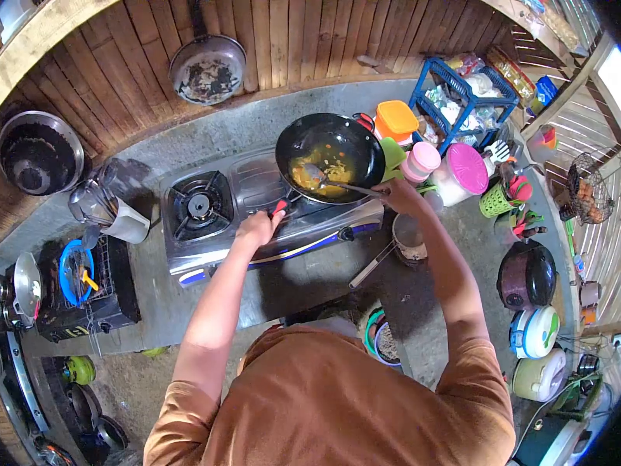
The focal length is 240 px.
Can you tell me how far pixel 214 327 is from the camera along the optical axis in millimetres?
339

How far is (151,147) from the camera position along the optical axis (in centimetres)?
60.7

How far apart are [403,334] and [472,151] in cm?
76.2

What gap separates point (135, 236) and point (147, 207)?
15.2 centimetres

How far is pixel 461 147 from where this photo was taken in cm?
75.3

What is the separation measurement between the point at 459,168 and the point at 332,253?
562mm

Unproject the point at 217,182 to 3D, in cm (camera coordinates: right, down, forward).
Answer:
(-30.1, -16.2, 72.1)

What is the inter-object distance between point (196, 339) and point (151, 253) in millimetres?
610

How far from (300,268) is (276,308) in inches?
6.21

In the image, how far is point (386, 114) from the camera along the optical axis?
30.73 inches

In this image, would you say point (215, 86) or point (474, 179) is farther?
point (474, 179)

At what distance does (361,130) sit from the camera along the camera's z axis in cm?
70.0

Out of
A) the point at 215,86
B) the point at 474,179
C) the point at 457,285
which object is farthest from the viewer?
the point at 474,179

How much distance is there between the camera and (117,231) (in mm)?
586

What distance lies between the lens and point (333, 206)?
738 millimetres

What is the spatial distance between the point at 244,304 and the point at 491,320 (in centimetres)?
106.4

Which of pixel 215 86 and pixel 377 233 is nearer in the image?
pixel 215 86

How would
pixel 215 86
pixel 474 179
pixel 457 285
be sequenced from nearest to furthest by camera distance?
pixel 457 285, pixel 215 86, pixel 474 179

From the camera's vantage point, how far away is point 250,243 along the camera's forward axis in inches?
18.17

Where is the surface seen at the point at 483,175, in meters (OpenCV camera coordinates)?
(0.690, -0.218, 0.740)

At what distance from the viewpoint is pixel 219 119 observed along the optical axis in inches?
25.21

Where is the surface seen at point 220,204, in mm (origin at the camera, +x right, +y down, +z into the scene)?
(-281, -89, 703)
